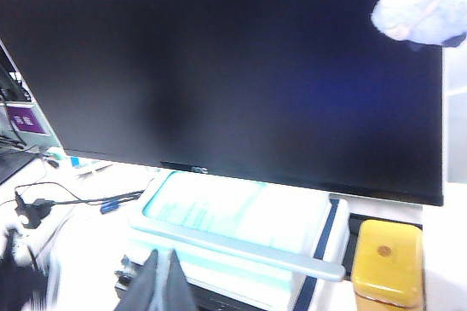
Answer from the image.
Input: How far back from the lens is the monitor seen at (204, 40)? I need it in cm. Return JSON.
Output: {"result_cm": 37.3}
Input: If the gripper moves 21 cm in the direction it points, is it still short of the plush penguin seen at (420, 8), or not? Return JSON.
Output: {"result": false}
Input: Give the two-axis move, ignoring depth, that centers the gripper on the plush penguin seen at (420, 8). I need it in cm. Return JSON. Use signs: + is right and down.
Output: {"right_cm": 13.0, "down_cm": -1.3}
